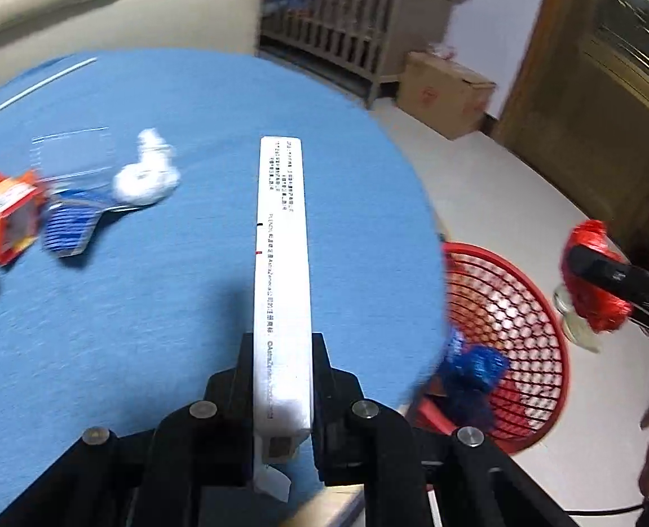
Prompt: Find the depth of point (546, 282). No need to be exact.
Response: Approx. 1.27 meters.

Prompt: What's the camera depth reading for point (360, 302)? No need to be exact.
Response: Approx. 0.25 meters.

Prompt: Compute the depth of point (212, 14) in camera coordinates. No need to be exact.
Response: Approx. 0.65 meters.

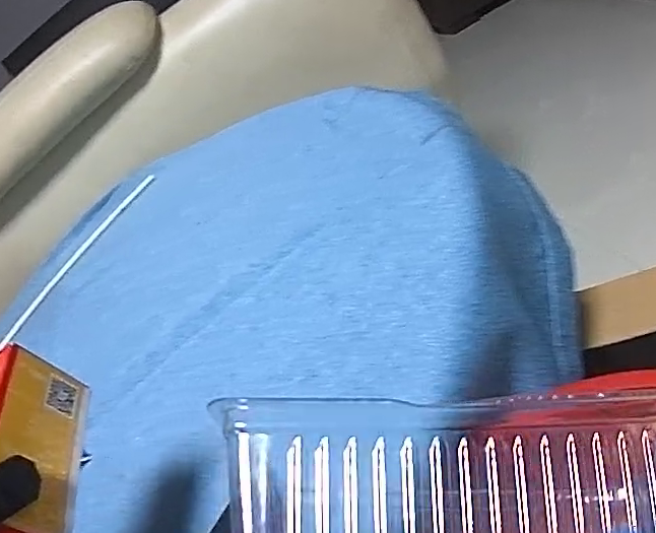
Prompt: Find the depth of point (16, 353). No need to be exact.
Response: Approx. 0.25 meters.

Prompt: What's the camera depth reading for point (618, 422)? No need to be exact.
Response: Approx. 0.09 meters.

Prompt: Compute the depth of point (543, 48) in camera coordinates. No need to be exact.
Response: Approx. 2.00 meters.

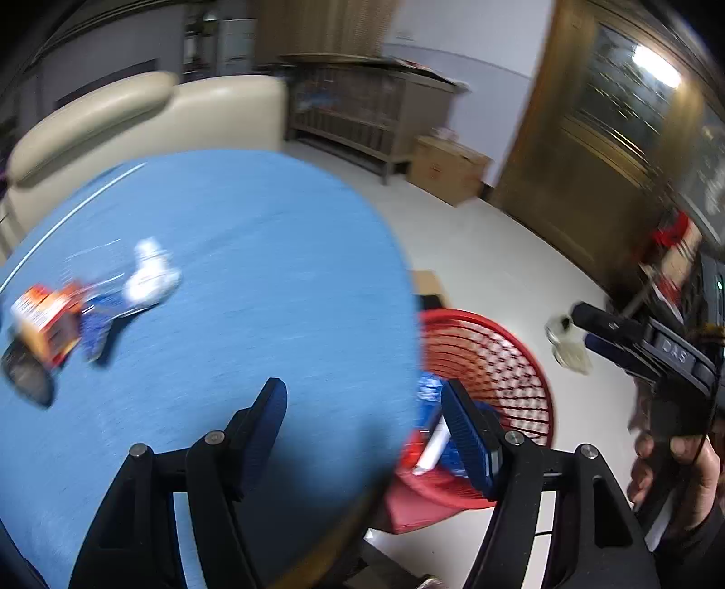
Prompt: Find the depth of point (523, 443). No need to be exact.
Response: Approx. 0.07 meters.

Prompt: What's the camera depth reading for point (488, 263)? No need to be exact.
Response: Approx. 1.45 meters.

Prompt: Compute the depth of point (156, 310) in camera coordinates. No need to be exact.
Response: Approx. 0.22 meters.

